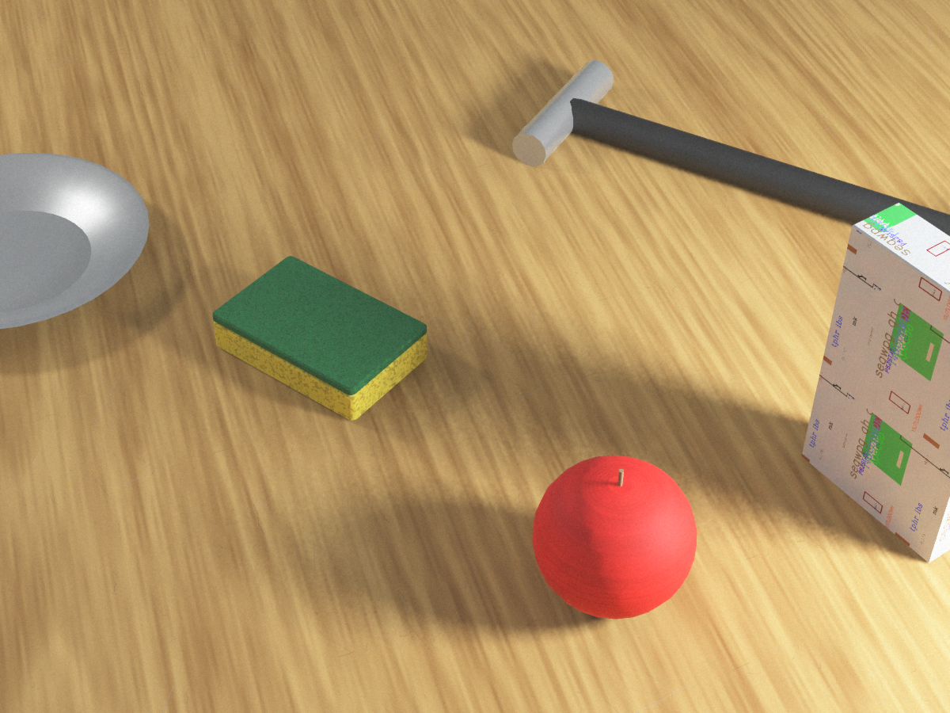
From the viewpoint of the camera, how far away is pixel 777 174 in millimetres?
1074

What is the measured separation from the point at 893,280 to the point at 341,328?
33.0 centimetres

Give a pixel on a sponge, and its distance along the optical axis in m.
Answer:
(321, 337), 0.940 m

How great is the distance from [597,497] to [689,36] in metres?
0.579

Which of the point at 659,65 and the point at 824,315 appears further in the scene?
the point at 659,65

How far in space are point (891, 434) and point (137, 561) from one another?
0.407 m

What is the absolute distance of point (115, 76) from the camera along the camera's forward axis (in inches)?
47.08

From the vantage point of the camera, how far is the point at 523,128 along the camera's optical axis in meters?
1.112

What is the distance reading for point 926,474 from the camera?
824 mm

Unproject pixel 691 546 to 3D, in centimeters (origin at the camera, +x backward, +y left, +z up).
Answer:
(-79.3, -10.9, -9.5)

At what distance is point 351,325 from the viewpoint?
3.109ft

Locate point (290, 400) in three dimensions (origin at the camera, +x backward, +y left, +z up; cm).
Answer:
(-93.9, 10.9, -2.6)

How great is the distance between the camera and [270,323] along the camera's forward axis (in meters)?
0.948

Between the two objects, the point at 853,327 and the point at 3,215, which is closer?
the point at 853,327

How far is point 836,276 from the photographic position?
40.57 inches

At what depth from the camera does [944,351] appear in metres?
0.776

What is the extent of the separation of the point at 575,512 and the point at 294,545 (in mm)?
168
